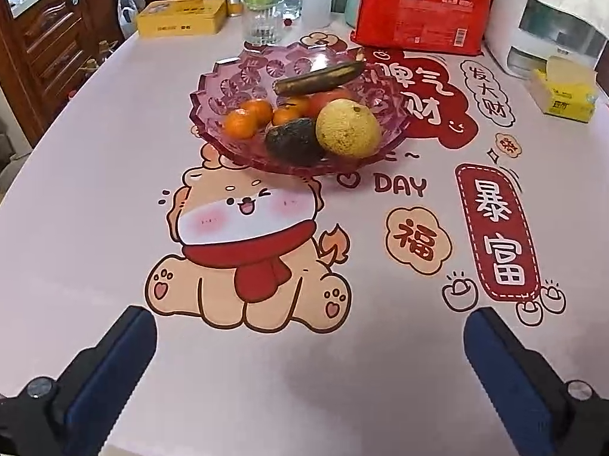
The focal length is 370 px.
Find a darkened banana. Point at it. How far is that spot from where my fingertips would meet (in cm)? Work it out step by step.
Where the fingertips would meet: at (305, 302), depth ≈ 13.1 cm
Darkened banana: at (321, 76), depth ≈ 44.9 cm
Forward = object depth − fingertip depth = 44.9 − 13.1 = 31.8 cm
Right of the fingertips ≈ 2.0 cm
Down from the fingertips ≈ -20.1 cm
Distance = √(forward² + right² + down²) = √(31.8² + 2.0² + (-20.1)²) = 37.7 cm
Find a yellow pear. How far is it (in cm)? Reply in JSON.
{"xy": [348, 127], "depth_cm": 34.9}
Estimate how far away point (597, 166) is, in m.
0.52
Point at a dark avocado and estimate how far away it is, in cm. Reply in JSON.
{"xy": [294, 140], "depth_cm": 39.2}
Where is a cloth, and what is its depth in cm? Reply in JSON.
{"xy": [559, 2], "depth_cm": 48.4}
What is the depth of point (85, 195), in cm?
41.3
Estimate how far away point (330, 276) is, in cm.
36.9
